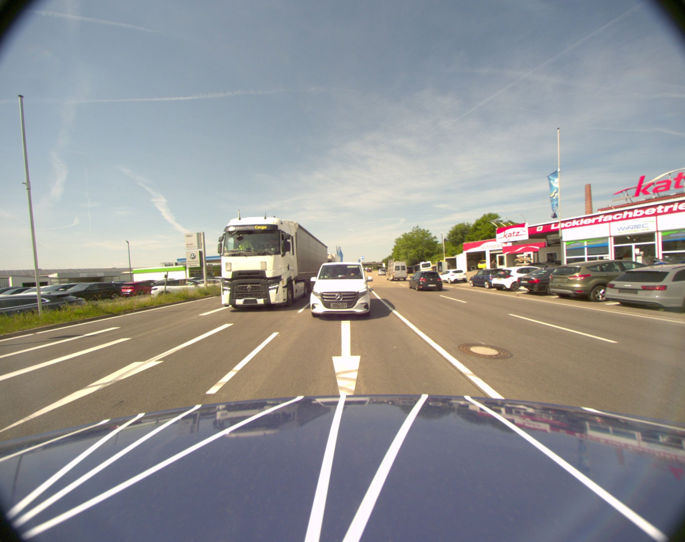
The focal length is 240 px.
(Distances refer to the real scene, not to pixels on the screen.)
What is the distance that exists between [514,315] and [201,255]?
19.3 meters

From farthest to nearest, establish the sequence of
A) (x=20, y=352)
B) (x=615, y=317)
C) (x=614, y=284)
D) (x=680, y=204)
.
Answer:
1. (x=680, y=204)
2. (x=614, y=284)
3. (x=615, y=317)
4. (x=20, y=352)

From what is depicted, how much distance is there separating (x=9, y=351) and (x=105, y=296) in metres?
19.4

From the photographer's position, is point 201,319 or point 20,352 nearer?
point 20,352

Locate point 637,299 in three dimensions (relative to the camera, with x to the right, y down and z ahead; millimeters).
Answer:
(9691, 942, 7882)

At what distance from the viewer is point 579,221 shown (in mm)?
18466

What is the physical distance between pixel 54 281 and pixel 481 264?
66.7m

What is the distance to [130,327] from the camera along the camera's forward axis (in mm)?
7829

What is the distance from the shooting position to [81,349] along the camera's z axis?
563cm

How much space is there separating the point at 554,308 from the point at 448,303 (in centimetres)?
370

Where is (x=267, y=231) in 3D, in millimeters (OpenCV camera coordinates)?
(-2892, -1522, 9299)

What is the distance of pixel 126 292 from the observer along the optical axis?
76.2 feet

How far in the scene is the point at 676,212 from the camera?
14257 mm

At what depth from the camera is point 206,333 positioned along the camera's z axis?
6720 millimetres

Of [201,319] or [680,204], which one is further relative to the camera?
[680,204]

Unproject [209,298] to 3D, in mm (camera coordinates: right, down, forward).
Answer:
(-8628, 1769, 15630)

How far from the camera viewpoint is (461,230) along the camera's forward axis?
51902 mm

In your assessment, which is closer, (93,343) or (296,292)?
(93,343)

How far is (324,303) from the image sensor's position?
284 inches

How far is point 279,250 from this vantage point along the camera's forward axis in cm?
946

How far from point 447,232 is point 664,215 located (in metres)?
40.0

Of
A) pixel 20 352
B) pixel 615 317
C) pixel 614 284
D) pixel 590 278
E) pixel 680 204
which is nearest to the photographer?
pixel 20 352

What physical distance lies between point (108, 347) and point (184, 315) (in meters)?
3.93
